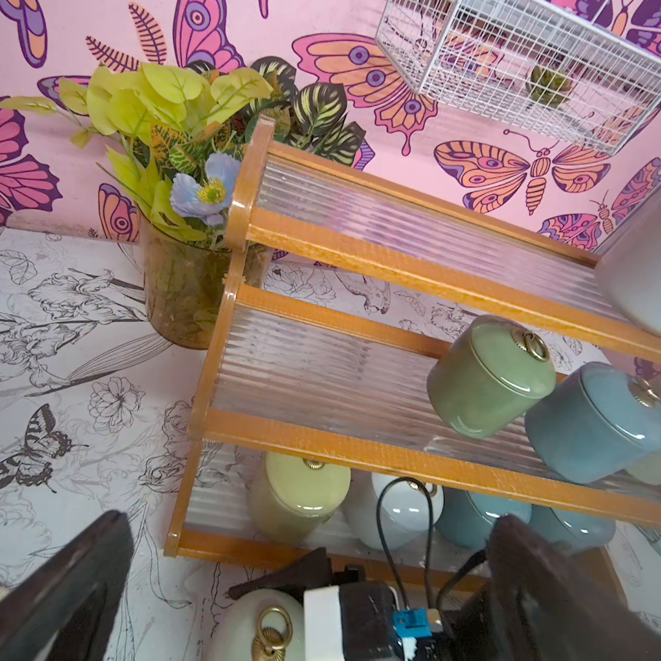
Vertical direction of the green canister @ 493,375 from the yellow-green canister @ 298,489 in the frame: up
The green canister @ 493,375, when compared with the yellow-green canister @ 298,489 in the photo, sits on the right.
